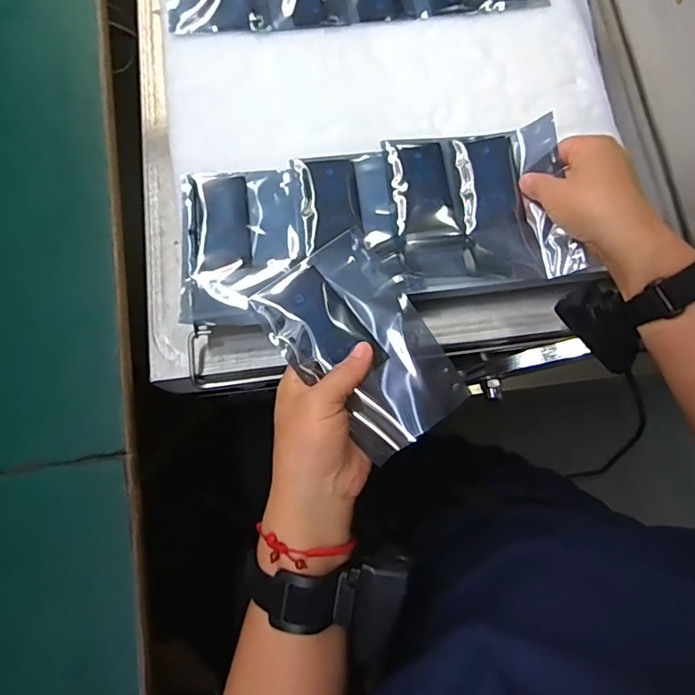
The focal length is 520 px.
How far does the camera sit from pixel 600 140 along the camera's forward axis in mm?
387

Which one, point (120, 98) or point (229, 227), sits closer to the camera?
point (229, 227)

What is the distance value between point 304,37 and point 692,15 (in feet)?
1.07

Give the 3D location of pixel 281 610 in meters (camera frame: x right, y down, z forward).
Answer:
(-0.040, 0.160, 0.316)

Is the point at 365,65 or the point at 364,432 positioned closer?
the point at 364,432

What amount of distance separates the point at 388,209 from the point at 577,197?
15.4 centimetres

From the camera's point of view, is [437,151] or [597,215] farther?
[437,151]

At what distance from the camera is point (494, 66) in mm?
491

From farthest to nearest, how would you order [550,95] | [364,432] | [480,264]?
[550,95], [480,264], [364,432]

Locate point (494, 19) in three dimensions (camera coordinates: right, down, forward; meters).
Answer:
(0.144, -0.320, 0.504)

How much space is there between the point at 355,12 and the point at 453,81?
0.395 feet

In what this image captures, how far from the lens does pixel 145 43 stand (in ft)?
1.74

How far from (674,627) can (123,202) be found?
530 millimetres

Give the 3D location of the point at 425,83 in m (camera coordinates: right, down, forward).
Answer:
(0.073, -0.248, 0.487)

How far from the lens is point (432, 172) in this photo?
0.47m

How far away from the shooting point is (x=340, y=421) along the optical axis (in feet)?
1.07

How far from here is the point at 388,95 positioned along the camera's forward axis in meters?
0.48

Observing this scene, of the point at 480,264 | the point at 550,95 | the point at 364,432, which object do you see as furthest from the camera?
the point at 550,95

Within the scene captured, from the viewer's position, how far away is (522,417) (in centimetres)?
99.6

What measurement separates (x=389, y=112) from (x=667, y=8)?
236 mm

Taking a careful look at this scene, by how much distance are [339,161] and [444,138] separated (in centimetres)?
9.8

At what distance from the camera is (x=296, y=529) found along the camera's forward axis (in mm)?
319

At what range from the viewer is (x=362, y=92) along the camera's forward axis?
1.586 ft
